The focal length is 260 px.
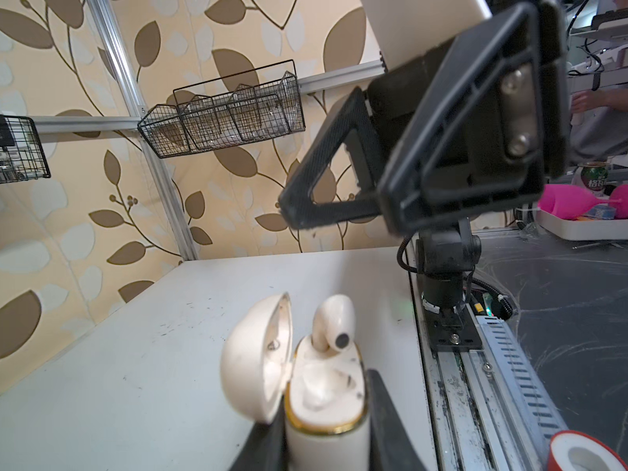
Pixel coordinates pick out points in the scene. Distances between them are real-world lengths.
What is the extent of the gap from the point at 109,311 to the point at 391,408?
830 millimetres

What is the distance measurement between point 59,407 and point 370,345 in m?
0.491

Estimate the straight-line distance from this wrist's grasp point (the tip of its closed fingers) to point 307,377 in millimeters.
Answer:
22

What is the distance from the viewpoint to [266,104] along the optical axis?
660 mm

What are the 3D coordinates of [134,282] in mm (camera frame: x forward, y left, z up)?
(764, 499, -124)

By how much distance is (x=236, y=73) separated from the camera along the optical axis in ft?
2.318

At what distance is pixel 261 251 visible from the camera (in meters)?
0.894

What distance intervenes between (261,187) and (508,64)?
76.3 centimetres

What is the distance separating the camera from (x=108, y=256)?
70.7 cm

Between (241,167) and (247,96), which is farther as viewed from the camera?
(241,167)

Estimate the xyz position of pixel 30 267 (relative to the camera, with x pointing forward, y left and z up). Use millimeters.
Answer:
(563, 569, -59)

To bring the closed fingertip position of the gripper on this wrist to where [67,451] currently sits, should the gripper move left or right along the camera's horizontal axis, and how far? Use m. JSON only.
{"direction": "left", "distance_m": 0.321}

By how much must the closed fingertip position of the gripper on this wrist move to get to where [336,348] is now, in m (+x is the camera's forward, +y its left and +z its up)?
(-0.008, -0.003, 0.016)

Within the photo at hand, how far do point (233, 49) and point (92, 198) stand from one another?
49.7 cm

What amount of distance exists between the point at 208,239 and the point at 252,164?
31.4 centimetres

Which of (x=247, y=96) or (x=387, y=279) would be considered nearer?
(x=387, y=279)

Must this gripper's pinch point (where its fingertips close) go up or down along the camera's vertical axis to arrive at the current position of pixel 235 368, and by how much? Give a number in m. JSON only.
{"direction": "up", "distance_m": 0.020}

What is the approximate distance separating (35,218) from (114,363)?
0.337 m

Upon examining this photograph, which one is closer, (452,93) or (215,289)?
(452,93)

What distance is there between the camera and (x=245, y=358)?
0.221ft

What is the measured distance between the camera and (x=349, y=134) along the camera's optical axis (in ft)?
0.432

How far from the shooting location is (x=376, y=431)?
66 mm

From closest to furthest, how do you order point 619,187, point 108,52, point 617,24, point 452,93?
point 452,93 → point 617,24 → point 619,187 → point 108,52

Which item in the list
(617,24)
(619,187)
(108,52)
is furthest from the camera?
(108,52)

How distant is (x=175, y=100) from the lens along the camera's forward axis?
0.771 metres

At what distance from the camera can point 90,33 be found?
0.712 meters

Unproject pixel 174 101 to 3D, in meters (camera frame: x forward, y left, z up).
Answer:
(0.773, 0.395, 0.358)
